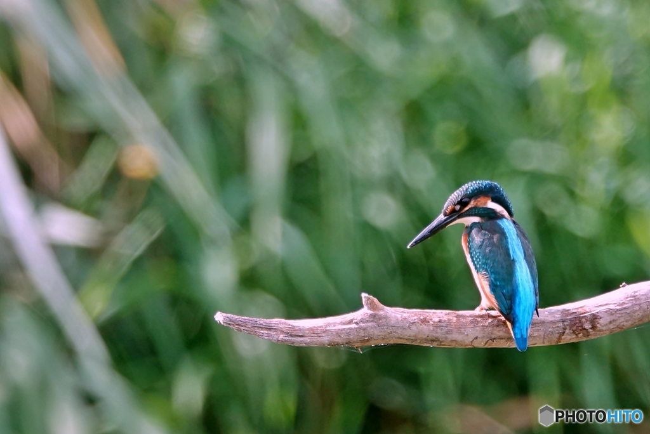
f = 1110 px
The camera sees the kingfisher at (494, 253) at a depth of 79.8 cm.
